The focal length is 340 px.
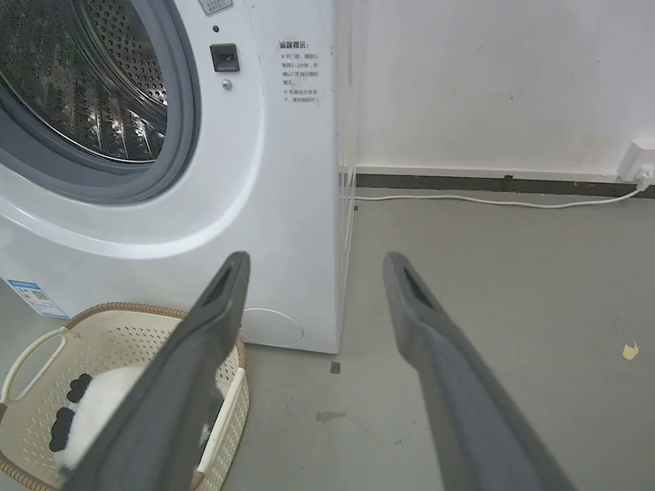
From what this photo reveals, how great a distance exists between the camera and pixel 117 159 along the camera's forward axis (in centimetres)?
47.3

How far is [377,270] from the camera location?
0.742 meters

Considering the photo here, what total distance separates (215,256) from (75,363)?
307mm

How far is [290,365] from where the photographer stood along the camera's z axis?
58.6cm

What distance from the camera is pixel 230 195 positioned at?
37.5 cm

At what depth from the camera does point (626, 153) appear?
80.2 centimetres

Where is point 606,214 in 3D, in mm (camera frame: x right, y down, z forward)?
(680, -76, 831)

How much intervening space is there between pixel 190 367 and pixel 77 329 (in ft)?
1.811

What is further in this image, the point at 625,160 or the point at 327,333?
the point at 625,160

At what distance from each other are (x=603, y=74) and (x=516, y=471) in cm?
93.5

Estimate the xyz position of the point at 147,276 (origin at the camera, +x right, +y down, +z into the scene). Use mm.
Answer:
(-268, 46, 478)

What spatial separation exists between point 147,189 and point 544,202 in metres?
0.905

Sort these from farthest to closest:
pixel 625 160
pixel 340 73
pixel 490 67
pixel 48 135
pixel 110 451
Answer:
1. pixel 625 160
2. pixel 490 67
3. pixel 48 135
4. pixel 340 73
5. pixel 110 451

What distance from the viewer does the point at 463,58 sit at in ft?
2.339

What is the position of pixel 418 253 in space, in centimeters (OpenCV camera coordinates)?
(20.6, 1.7, 77.1)

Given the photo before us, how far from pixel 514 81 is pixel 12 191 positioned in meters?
0.942

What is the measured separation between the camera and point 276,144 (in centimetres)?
30.6

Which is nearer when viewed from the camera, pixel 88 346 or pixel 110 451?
pixel 110 451

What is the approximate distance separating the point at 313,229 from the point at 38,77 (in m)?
0.462

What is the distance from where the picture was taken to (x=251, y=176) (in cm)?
33.8

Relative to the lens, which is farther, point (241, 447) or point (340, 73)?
point (241, 447)

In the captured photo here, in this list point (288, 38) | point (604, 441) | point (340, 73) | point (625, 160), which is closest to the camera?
point (288, 38)

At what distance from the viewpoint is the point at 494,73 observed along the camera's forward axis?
72.6 cm
